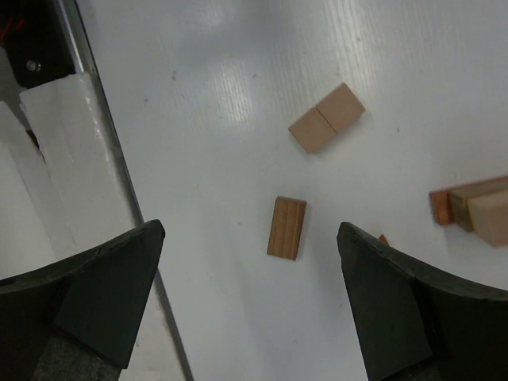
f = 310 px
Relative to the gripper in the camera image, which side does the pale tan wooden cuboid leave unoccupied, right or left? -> Left
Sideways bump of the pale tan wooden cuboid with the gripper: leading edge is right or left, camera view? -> Right
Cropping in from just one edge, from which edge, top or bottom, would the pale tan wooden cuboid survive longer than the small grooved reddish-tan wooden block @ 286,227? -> Bottom
